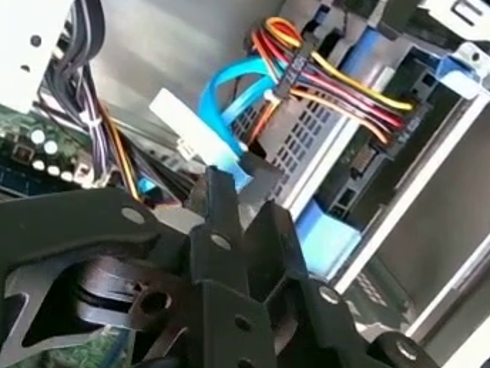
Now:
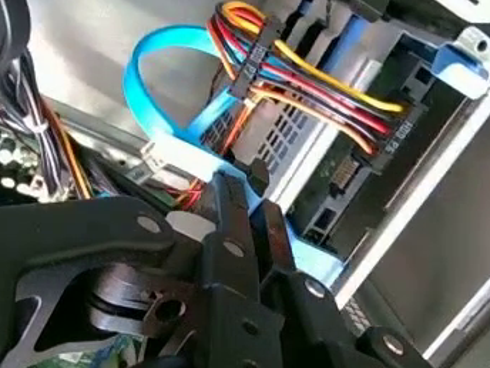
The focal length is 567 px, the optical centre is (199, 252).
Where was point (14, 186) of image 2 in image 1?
[59, 173]
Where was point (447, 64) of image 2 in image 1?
[448, 71]
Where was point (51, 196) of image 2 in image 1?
[95, 182]
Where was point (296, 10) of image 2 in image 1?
[313, 19]
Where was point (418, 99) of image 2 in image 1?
[424, 98]
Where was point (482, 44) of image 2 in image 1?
[475, 55]
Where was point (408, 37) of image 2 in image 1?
[416, 49]
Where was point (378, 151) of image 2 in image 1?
[392, 141]
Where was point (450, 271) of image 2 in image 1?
[445, 243]
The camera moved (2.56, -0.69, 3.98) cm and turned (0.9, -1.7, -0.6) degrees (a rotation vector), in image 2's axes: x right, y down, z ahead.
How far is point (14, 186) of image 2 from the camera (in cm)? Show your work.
Same point in image 1: (59, 173)
Lens distortion: small
With the camera's turn undone = (59, 173) rotated by (-0.9, 1.7, 0.6) degrees = (78, 181)
Shift in x = 78 − 14 = 64 px
Pixels from centre = 78 − 199 = -121 px
Depth = (focal length × move right − pixels from centre × move ahead) / shift = (567 × 2.56 − (-121) × 3.98) / 64 = (1451.52 − (-481.58)) / 64 = 1933.1 / 64 = 30.2 cm
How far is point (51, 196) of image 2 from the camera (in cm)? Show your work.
Same point in image 1: (95, 182)
Lens distortion: small
With the camera's turn undone = (95, 182) rotated by (-0.9, 1.7, 0.6) degrees = (113, 190)
Shift in x = 113 − 51 = 62 px
Pixels from centre = 113 − 199 = -86 px
Depth = (focal length × move right − pixels from centre × move ahead) / shift = (567 × 2.56 − (-86) × 3.98) / 62 = (1451.52 − (-342.28)) / 62 = 1793.8 / 62 = 28.9 cm
